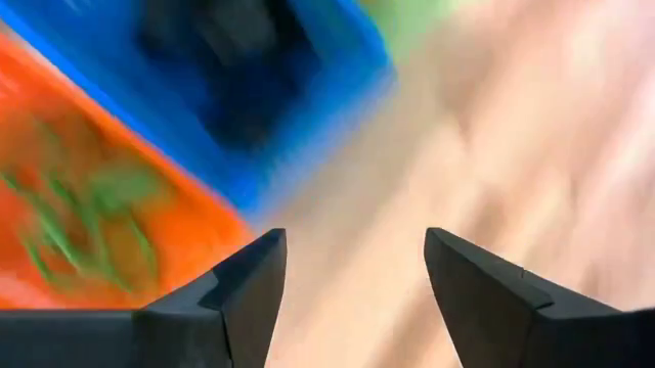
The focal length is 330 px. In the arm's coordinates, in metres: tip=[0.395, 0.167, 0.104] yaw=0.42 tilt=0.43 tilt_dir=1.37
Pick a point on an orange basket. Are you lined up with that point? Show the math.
Orange basket: pixel (187, 246)
Going straight down, the gripper lands at: (300, 214)
Offset right in the image ~ -0.070 m
Offset up in the image ~ -0.017 m
Image right, in the arm's axes = (cos(yaw), sin(yaw)) = (cos(0.42), sin(0.42)) = (0.913, 0.408)
Image up, in the arm's axes = (-sin(yaw), cos(yaw)) = (-0.408, 0.913)
Move = offset right * image right + offset up * image up = -0.070 * (0.913, 0.408) + (-0.017) * (-0.408, 0.913) = (-0.057, -0.044) m
Target = tip + move = (0.395, 0.167) + (-0.057, -0.044) = (0.338, 0.123) m
Length of the move = sqrt((-0.057)**2 + (-0.044)**2) = 0.072 m
Lined up (within 0.02 m)? 0.072 >= 0.02, so no
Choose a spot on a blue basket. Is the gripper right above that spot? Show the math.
Blue basket: pixel (80, 31)
Going straight down, the gripper lands at: (300, 214)
Offset right in the image ~ -0.121 m
Offset up in the image ~ 0.102 m
Image right, in the arm's axes = (cos(yaw), sin(yaw)) = (cos(0.42), sin(0.42)) = (0.913, 0.408)
Image up, in the arm's axes = (-sin(yaw), cos(yaw)) = (-0.408, 0.913)
Move = offset right * image right + offset up * image up = -0.121 * (0.913, 0.408) + 0.102 * (-0.408, 0.913) = (-0.152, 0.044) m
Target = tip + move = (0.395, 0.167) + (-0.152, 0.044) = (0.243, 0.211) m
Length of the move = sqrt((-0.152)**2 + 0.044**2) = 0.158 m
Lined up (within 0.02 m)? 0.158 >= 0.02, so no
